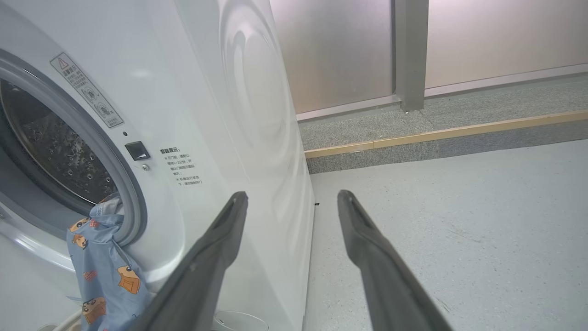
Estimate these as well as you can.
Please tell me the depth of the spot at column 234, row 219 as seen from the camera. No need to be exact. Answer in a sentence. The range from the camera to the spot at column 234, row 219 is 0.09 m.
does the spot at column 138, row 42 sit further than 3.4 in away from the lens Yes.
